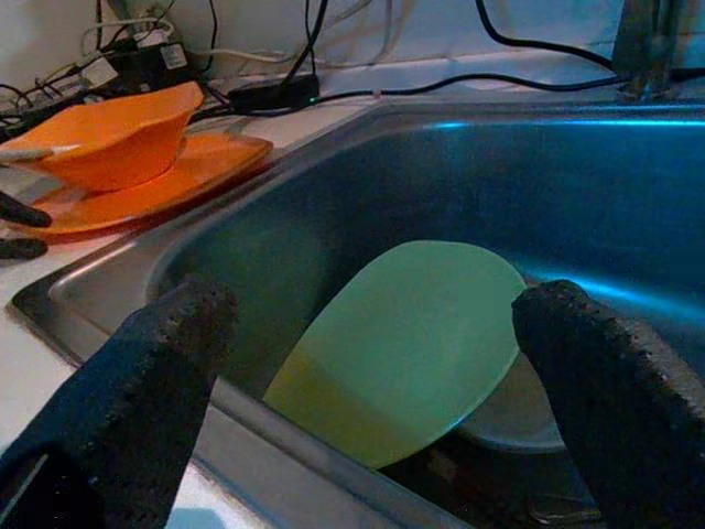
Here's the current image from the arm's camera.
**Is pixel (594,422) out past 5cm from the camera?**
Yes

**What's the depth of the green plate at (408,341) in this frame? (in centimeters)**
About 33.6cm

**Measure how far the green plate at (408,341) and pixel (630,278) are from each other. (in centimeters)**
About 23.1cm

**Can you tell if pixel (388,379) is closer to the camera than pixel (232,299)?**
No

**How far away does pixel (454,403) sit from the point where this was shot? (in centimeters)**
About 25.5cm

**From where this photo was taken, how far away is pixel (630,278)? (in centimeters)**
About 40.5cm

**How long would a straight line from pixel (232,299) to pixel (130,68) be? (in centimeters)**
About 79.6cm

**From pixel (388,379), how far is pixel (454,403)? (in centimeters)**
About 7.0cm

